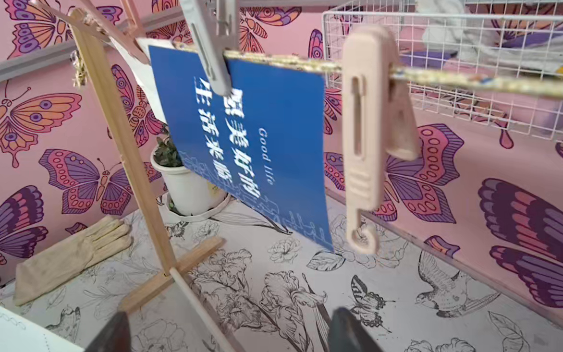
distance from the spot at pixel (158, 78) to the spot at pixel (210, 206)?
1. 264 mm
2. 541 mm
2
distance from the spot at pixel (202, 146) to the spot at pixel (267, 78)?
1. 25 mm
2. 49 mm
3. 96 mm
3
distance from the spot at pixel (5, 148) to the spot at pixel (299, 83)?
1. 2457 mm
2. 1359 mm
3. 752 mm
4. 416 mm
3
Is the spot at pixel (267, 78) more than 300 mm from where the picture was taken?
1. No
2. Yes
1
